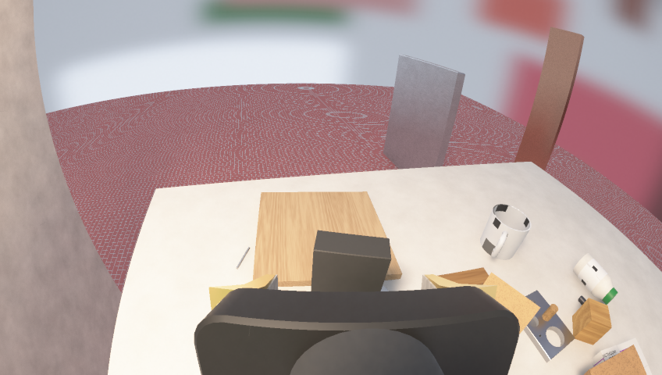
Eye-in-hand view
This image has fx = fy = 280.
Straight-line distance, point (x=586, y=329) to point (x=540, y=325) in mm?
about 78 millimetres
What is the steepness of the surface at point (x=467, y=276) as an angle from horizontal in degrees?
about 0 deg
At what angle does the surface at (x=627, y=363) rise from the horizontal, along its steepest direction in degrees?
about 24 deg
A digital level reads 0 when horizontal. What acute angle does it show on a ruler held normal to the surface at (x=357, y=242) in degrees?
about 90 deg
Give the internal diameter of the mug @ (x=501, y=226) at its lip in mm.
about 69 millimetres
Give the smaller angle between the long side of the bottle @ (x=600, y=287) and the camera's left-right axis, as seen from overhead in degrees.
about 78 deg
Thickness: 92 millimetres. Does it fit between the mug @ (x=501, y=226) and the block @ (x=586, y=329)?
yes
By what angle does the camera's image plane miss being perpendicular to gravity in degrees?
about 58 deg
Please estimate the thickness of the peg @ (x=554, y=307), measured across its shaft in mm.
about 14 millimetres
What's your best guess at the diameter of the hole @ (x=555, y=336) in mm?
about 34 millimetres
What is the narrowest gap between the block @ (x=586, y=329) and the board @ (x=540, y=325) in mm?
about 7 millimetres
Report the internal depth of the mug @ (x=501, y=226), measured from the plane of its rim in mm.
about 58 millimetres
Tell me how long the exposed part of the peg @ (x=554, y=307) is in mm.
about 22 millimetres
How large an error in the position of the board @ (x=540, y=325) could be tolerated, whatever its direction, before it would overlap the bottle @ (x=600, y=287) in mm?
about 115 millimetres
